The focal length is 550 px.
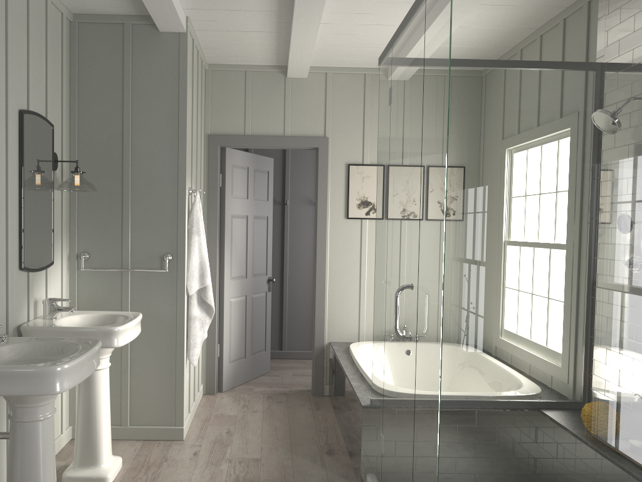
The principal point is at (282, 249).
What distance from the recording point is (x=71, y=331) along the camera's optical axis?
2.86 metres

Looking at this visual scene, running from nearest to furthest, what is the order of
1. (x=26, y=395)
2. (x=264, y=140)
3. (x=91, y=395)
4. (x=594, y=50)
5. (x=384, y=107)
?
1. (x=594, y=50)
2. (x=26, y=395)
3. (x=384, y=107)
4. (x=91, y=395)
5. (x=264, y=140)

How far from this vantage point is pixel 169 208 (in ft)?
12.0

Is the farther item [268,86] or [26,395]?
[268,86]

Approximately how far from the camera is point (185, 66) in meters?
3.61

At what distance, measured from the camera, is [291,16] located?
11.7 feet

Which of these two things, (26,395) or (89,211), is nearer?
(26,395)

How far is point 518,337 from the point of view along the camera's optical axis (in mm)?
1843

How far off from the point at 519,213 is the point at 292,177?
4.26 m

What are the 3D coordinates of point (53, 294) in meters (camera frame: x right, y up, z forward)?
(-1.39, -0.27, 3.38)

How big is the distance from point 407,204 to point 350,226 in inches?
93.4

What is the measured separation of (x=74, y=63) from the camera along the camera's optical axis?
141 inches

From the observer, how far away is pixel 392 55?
268cm

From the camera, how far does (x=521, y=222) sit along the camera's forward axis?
1827mm

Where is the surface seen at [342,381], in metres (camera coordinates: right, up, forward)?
(0.42, -0.93, 3.92)

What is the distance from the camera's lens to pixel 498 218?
1825 mm

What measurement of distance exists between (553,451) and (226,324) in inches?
128

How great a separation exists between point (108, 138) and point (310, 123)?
1753 millimetres

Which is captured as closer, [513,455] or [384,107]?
[513,455]

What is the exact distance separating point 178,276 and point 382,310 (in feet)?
4.82

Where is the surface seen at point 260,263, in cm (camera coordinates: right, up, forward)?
(-21, -13, 526)

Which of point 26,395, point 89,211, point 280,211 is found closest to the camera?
point 26,395

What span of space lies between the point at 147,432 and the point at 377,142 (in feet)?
9.49
